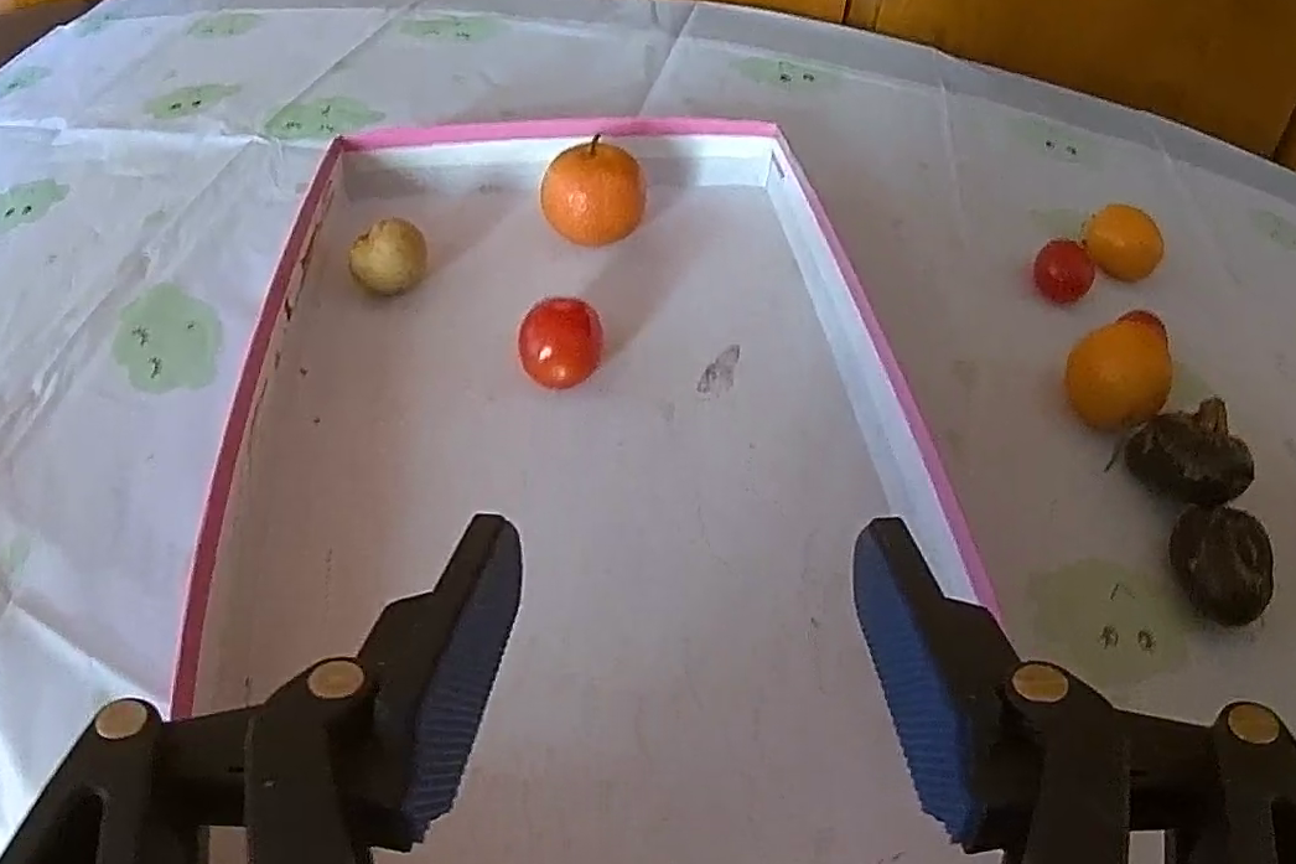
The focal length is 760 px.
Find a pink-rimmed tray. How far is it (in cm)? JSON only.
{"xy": [687, 839], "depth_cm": 14.4}
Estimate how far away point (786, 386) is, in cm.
24.5
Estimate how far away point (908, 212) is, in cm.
33.3
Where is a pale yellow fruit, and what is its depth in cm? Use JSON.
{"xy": [390, 257], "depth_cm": 24.2}
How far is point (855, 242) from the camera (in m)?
0.311
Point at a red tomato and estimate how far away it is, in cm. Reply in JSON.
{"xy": [563, 341], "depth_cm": 22.2}
